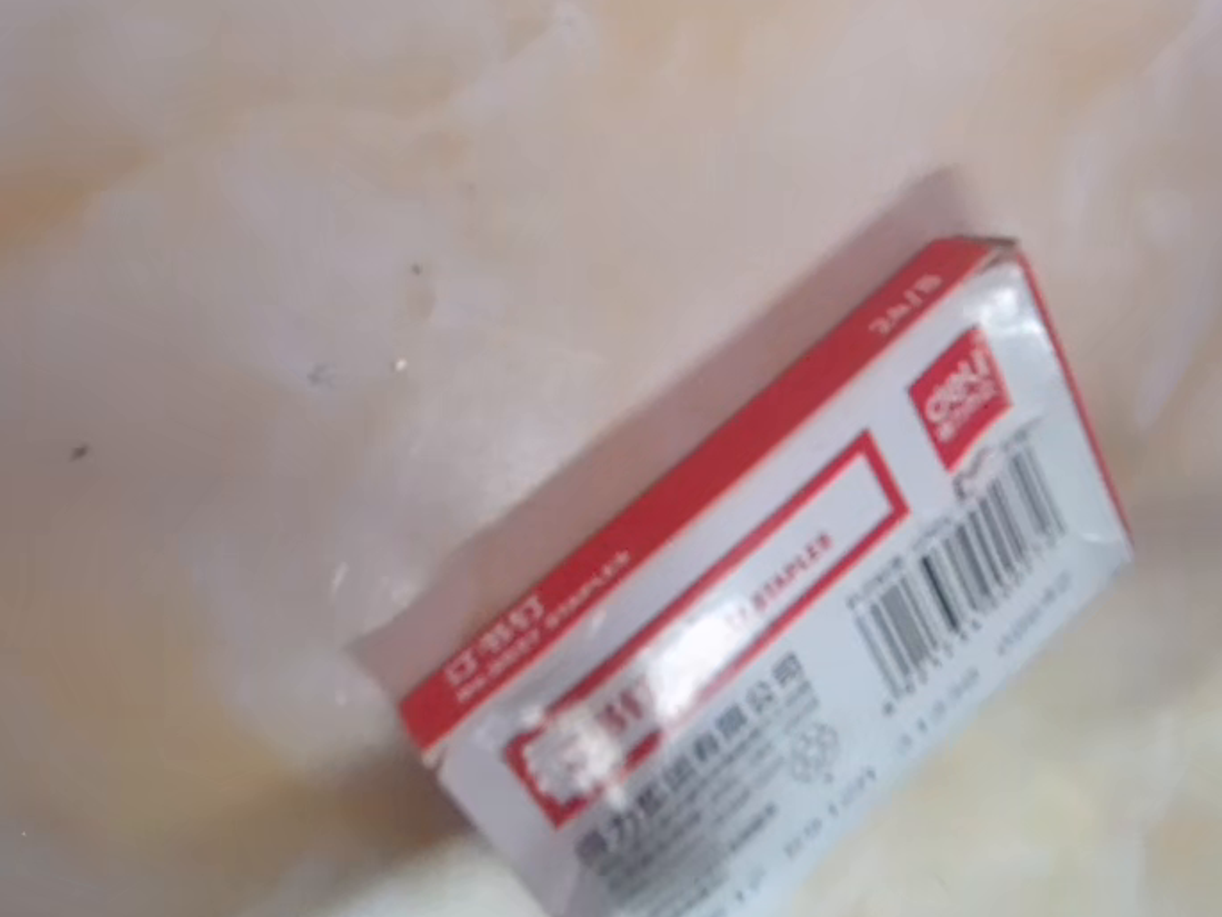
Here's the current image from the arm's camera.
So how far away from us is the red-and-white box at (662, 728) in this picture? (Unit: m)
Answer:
0.109 meters.
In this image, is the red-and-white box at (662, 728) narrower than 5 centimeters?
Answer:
Yes.
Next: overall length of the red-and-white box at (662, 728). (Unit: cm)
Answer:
7.0 centimeters.
